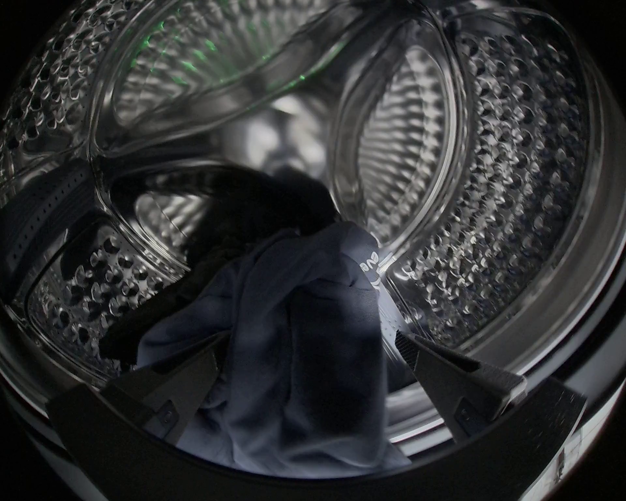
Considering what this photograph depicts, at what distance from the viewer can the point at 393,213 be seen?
0.263 metres

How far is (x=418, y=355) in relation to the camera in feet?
0.209

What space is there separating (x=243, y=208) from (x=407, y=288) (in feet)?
0.890

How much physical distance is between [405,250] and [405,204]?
79 mm

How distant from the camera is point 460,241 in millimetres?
190

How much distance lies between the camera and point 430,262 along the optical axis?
0.747 ft

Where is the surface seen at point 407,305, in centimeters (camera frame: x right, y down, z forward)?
(15.2, 9.0, 24.1)

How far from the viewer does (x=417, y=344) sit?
0.066 meters

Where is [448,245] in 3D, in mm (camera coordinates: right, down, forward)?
(199, -6, 206)

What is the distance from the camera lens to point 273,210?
0.613 ft

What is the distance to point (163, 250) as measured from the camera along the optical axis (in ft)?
0.639

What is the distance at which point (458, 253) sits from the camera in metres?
0.191

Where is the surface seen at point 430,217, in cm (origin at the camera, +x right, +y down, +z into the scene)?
(18.9, -5.3, 23.5)

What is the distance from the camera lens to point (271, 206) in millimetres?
183

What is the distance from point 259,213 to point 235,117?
104 millimetres
